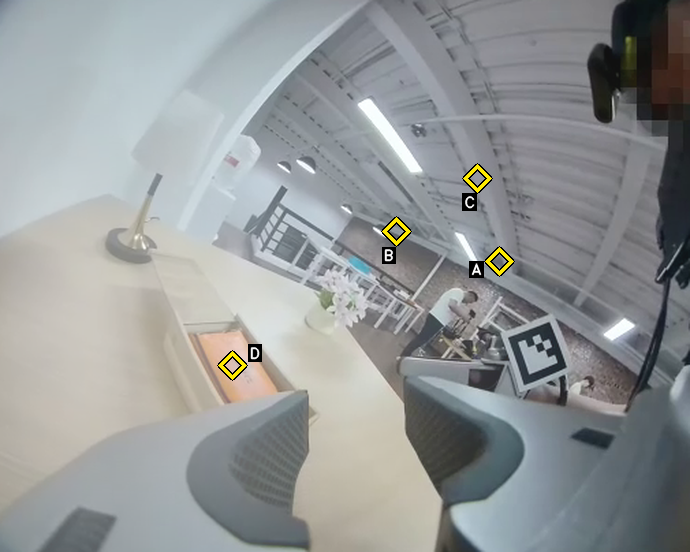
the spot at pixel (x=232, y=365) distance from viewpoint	24 centimetres
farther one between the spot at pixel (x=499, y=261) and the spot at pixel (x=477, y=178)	the spot at pixel (x=499, y=261)
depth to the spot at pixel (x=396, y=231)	511 centimetres
